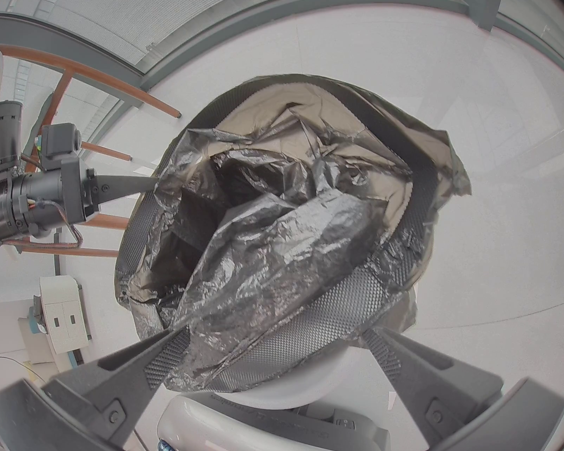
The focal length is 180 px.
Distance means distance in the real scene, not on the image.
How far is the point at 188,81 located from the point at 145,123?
0.286 m

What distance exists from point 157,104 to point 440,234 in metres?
0.795

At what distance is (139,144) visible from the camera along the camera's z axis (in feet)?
2.068

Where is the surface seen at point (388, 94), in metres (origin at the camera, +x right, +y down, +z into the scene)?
(0.232, -0.287, 0.313)

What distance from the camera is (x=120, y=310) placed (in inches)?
24.73

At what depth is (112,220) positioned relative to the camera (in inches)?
10.97

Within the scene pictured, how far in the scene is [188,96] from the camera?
21.04 inches

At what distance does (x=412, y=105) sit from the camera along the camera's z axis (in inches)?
11.59

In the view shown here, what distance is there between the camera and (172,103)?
1.870ft

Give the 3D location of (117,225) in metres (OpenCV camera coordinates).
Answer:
(-0.338, -0.006, 0.288)

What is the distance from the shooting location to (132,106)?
0.741 metres

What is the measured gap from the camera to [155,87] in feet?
2.154

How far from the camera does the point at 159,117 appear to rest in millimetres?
591

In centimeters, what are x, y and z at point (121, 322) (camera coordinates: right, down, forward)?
(-80.5, 47.1, 62.8)

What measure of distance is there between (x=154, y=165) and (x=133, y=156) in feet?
0.766

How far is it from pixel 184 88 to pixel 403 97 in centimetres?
72.5

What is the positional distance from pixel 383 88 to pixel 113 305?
4.477 ft
